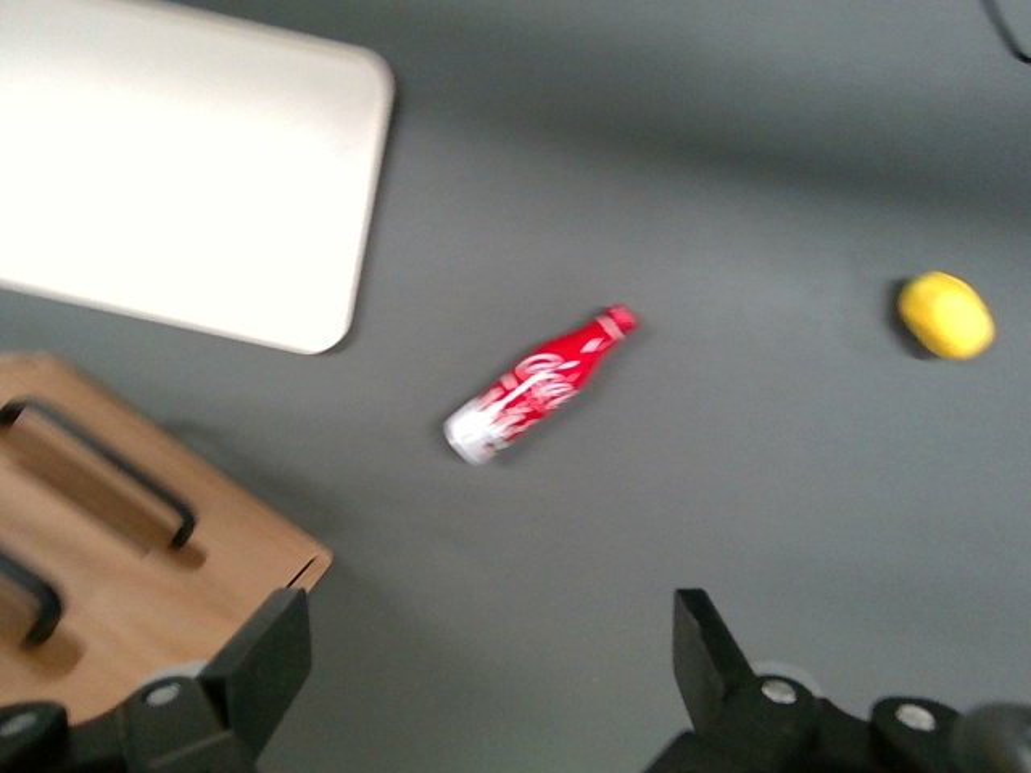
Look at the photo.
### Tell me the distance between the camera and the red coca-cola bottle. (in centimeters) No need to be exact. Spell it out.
fifty-three centimetres

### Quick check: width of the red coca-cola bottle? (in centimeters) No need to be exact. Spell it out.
five centimetres

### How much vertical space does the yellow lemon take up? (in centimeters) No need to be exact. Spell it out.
six centimetres

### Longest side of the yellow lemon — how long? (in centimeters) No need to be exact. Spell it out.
eight centimetres

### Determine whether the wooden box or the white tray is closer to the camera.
the wooden box

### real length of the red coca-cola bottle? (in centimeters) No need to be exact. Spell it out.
twenty centimetres

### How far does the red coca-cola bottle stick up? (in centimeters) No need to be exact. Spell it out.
four centimetres

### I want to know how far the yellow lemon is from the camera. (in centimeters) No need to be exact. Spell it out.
fifty centimetres

